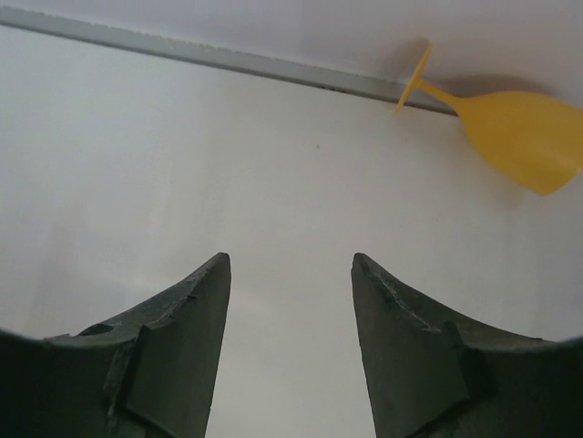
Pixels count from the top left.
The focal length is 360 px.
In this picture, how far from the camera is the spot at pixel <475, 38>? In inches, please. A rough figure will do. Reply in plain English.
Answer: Approximately 13 inches.
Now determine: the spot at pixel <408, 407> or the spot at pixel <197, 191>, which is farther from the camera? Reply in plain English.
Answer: The spot at pixel <197, 191>, it's more distant.
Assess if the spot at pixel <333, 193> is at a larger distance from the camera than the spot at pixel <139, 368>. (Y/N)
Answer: Y
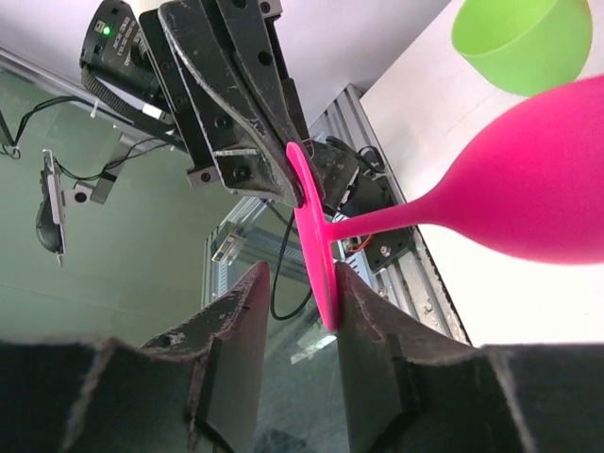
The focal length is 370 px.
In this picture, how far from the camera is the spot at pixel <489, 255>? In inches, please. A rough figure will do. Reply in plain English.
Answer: Approximately 15 inches.
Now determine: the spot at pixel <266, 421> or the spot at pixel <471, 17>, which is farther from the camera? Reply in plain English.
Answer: The spot at pixel <266, 421>, it's more distant.
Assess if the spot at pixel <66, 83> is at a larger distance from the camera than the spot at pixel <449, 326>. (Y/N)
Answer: Y
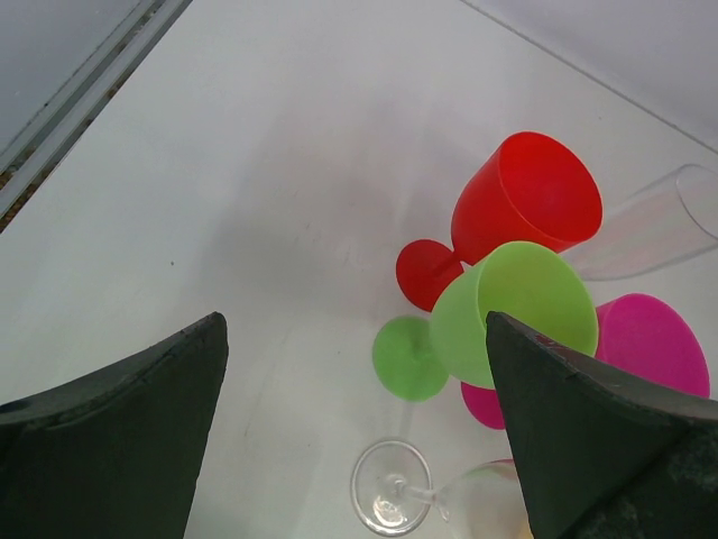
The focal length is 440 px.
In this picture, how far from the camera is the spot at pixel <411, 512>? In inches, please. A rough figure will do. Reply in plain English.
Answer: Approximately 14 inches.
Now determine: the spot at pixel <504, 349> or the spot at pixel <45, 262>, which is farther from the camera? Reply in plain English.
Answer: The spot at pixel <45, 262>, it's more distant.
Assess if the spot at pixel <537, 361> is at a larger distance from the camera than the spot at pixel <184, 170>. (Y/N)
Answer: N
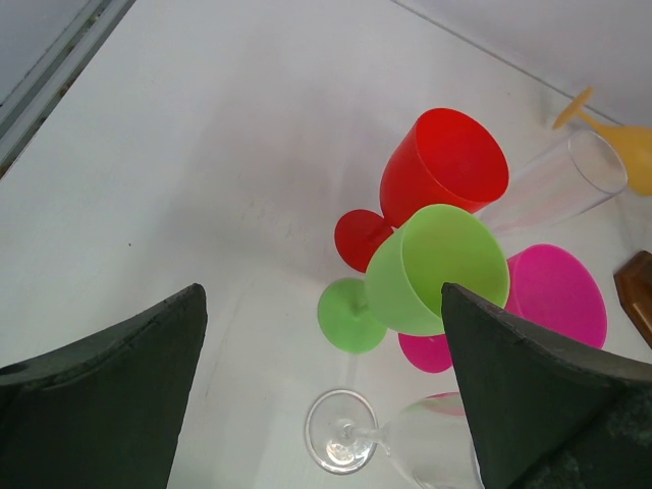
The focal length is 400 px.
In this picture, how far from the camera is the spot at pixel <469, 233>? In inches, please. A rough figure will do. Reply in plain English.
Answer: Approximately 11 inches.
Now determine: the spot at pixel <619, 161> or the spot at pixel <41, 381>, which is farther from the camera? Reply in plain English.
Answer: The spot at pixel <619, 161>, it's more distant.
